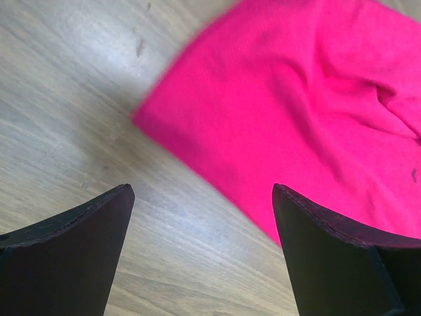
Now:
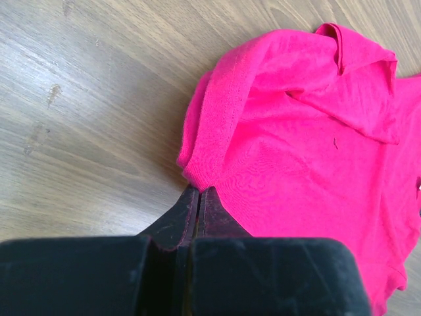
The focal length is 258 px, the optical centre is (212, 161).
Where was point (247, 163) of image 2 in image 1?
hidden
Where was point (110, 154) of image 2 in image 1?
[160, 194]
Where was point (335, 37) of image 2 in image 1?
out of view
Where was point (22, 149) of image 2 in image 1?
[80, 183]
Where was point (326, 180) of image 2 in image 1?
hidden
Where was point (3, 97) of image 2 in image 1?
[70, 134]
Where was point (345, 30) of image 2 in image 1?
out of view
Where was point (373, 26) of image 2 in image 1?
out of view
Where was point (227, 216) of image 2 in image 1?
on the gripper
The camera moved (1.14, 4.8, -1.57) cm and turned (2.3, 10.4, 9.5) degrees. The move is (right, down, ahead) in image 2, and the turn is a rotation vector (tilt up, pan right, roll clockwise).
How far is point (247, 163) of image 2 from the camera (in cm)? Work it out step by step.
Same point in image 1: hidden, so can't triangulate
Depth ~ 26.7 cm
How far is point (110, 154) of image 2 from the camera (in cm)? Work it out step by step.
Same point in image 1: (160, 194)
Lens distortion: small
Corrected for the turn = (160, 194) rotated by (-2.3, -10.4, -9.5) degrees = (116, 219)
Disparity in y = 219 - 154 = 65 px
Pixels from centre = 219 - 161 = 58 px
Depth = (focal length * move down - pixels from centre * move ahead) / disparity = (258 * 4.8 - 58 * (-1.57)) / 65 = (1238.4 - (-91.06)) / 65 = 1329.46 / 65 = 20.5 cm
